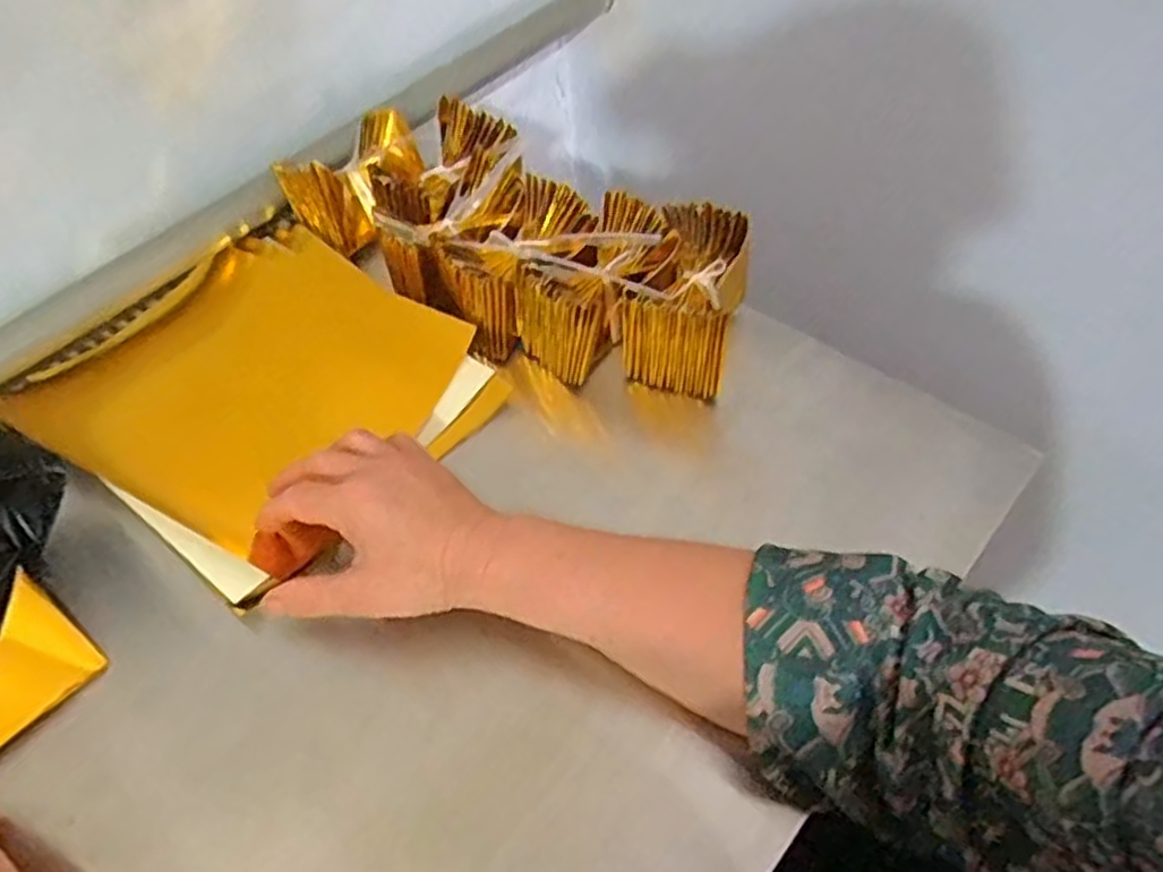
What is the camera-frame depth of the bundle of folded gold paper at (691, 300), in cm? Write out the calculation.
Opposite edges: (707, 202), (656, 390)
True size across the line of sight ~ 13.1 cm
Apparent size = sqrt((707 - 656)**2 + (390 - 202)**2) = 195 px
Focal length ~ 830 px
Depth = focal length * true size / apparent size = 830 * 13.1 / 195 = 55.8 cm
